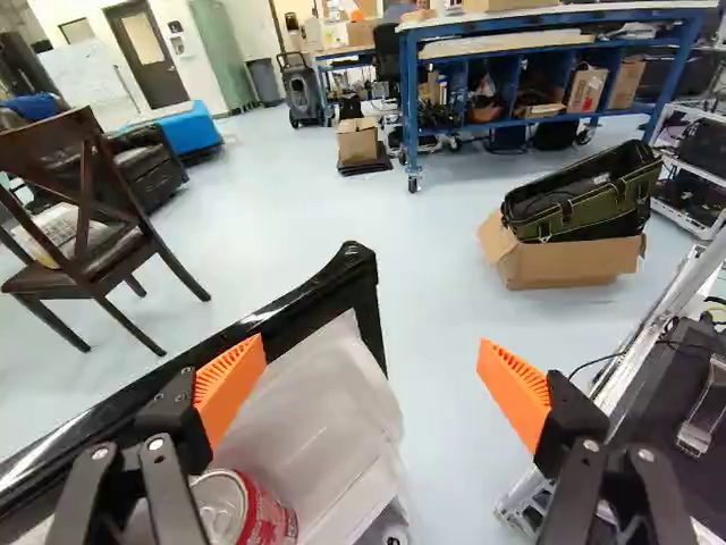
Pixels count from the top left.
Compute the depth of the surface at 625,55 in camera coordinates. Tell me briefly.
Around 68.3 inches.

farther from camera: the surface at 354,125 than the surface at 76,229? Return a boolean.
true

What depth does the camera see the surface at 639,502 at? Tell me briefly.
3.5 inches, roughly.

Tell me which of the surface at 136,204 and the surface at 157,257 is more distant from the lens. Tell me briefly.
That's the surface at 157,257.

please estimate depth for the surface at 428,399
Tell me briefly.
The surface at 428,399 sits about 36.8 inches away.

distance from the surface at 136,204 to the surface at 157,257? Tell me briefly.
They're about 36.0 inches apart.

